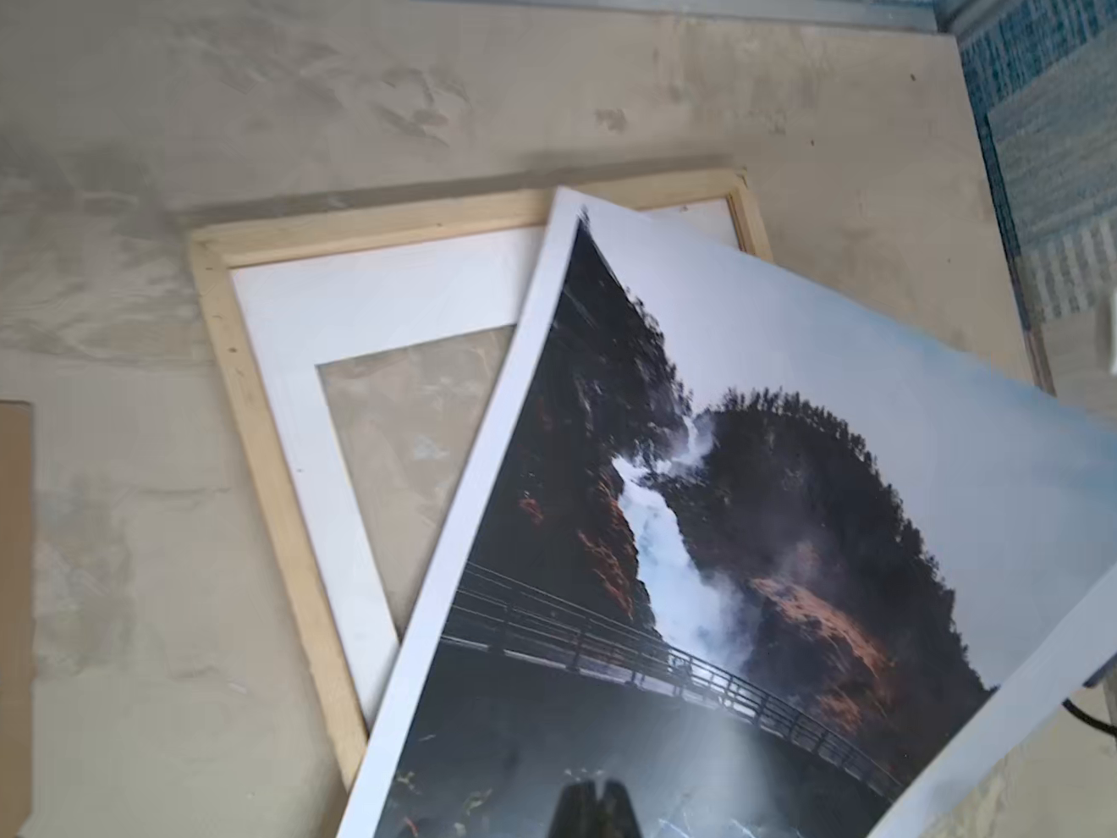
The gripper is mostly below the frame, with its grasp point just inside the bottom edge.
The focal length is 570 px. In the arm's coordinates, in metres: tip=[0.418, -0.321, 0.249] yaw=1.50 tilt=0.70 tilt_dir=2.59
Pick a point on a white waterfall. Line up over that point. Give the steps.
White waterfall: pixel (674, 568)
Where the gripper would land: (433, 655)
Error right in the picture: about 0.131 m
Error up in the picture: about 0.042 m
Picture right, in the arm's axes = (cos(yaw), sin(yaw)) = (cos(1.50), sin(1.50)) = (0.071, 0.997)
Picture up, in the arm's axes = (-sin(yaw), cos(yaw)) = (-0.997, 0.071)
Move = error right * picture right + error up * picture up = 0.131 * (0.071, 0.997) + 0.042 * (-0.997, 0.071) = (-0.033, 0.134) m
Goal = tip + move = (0.418, -0.321) + (-0.033, 0.134) = (0.385, -0.187) m
Length of the move = sqrt((-0.033)^2 + 0.134^2) = 0.138 m
Already lined up (within 0.02 m)? 0.138 >= 0.02, so no
